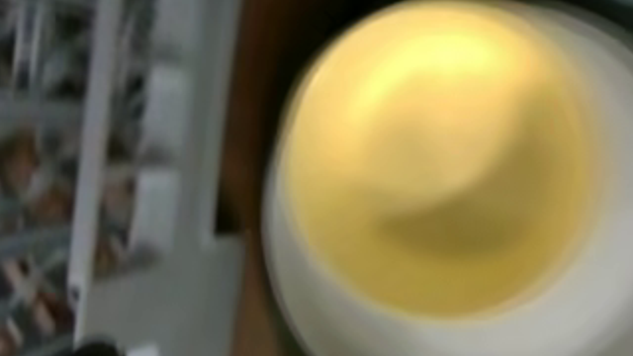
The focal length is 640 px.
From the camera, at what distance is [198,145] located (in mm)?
276

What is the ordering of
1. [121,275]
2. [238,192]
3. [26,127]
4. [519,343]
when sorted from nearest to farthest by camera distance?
[121,275] → [519,343] → [238,192] → [26,127]

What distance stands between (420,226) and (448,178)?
0.024 meters

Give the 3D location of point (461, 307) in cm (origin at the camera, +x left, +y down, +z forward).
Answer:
(-6.1, 5.4, 26.3)

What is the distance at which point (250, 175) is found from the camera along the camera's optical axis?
317 millimetres

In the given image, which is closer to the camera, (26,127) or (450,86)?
(450,86)

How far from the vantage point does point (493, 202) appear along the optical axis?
27.2 cm

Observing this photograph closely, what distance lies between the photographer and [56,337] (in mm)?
356

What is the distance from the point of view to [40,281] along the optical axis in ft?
1.167

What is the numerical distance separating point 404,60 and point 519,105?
0.053m

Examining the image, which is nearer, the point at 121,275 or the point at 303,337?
the point at 121,275

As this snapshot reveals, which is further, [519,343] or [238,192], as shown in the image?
[238,192]

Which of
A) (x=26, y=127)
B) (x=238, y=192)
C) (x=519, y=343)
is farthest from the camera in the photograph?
(x=26, y=127)

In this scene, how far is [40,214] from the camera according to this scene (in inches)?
13.93

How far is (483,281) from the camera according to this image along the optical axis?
26.8 centimetres

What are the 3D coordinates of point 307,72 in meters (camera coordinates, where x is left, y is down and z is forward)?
(0.003, -0.046, 0.280)

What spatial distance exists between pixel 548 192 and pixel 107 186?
0.171 m

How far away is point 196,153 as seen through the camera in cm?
27.6

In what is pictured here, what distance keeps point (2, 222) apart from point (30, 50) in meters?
0.089

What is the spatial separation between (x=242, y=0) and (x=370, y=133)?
92 millimetres

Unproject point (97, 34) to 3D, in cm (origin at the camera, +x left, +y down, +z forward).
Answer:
(7.0, -4.8, 22.4)

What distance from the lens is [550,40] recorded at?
0.256 meters

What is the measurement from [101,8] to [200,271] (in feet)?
0.402
